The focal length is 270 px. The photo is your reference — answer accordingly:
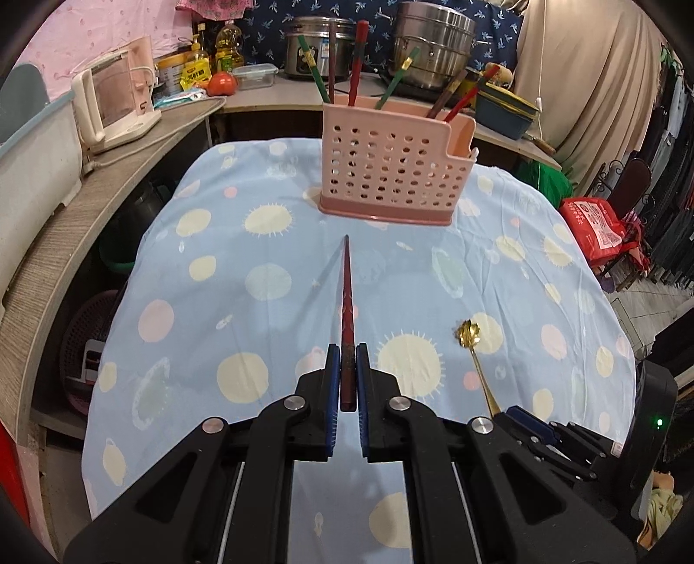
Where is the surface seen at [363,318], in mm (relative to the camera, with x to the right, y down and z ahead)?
(15, 35, 254)

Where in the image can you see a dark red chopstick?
(346, 304)

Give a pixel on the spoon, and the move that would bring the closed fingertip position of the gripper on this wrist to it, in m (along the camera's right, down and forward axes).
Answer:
[473, 352], offset (0.127, 0.036, 0.110)

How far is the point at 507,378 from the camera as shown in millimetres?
223

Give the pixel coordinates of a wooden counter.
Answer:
(87, 200)

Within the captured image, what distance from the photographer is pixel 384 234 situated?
0.327 metres

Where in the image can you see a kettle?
[117, 113]

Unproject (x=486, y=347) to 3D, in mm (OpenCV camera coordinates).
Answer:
(144, 68, 244)

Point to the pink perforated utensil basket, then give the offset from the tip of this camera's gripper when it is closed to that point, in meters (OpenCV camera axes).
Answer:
(393, 174), offset (0.053, -0.160, 0.159)

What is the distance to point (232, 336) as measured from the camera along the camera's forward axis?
22.7 centimetres

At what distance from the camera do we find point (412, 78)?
0.671m

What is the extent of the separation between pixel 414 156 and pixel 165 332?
323mm

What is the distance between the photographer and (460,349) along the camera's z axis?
242 millimetres

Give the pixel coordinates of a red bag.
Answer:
(594, 226)

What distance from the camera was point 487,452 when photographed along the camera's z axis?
0.053 m

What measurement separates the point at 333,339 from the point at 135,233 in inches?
21.78

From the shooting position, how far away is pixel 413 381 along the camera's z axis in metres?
0.219

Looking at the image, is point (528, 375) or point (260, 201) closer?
point (528, 375)

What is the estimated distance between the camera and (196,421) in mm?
173

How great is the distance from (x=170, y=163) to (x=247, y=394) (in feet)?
2.125

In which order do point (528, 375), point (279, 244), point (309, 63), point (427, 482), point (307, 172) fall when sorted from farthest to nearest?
point (307, 172)
point (279, 244)
point (528, 375)
point (309, 63)
point (427, 482)

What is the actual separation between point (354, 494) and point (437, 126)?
346 mm

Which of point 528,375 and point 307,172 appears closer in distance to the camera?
point 528,375
